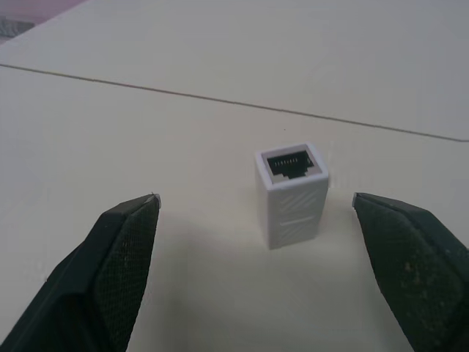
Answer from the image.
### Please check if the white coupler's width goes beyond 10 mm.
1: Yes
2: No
1

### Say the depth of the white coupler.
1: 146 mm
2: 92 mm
2

